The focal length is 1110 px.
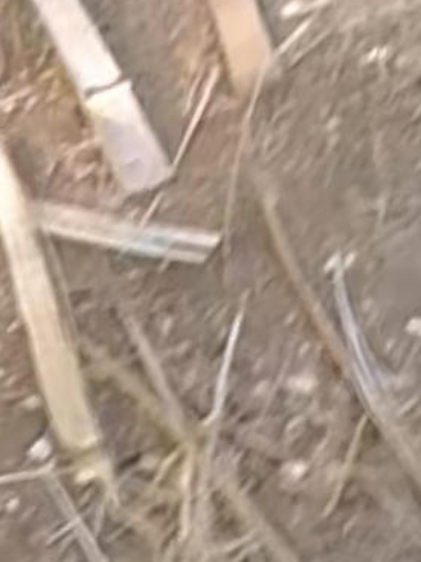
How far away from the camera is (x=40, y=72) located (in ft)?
3.26

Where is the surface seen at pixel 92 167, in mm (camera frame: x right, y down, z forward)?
(-97, -93, 903)

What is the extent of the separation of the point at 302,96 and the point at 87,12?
231 mm

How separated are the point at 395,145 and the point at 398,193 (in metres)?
0.06

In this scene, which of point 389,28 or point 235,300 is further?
point 389,28

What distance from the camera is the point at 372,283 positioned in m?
0.82

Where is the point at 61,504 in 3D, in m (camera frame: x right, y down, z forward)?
(-0.096, 0.144, 0.716)

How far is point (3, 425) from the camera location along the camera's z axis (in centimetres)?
75.9

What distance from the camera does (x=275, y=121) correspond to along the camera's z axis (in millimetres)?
931

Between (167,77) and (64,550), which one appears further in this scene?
(167,77)

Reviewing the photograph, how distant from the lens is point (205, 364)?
0.79 metres

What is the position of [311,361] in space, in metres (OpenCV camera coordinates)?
(0.071, 0.056, 0.783)

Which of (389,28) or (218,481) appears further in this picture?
(389,28)

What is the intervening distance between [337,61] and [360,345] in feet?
0.99

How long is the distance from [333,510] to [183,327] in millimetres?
175

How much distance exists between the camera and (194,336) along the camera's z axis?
0.80 metres

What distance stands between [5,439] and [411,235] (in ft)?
1.11

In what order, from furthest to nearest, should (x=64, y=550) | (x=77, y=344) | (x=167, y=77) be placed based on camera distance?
(x=167, y=77), (x=77, y=344), (x=64, y=550)

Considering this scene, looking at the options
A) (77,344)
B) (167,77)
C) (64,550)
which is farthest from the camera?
(167,77)

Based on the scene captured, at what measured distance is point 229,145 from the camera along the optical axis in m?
0.92

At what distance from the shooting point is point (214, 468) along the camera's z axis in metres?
0.73

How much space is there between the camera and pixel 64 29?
3.163ft

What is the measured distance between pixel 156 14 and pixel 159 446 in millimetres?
466
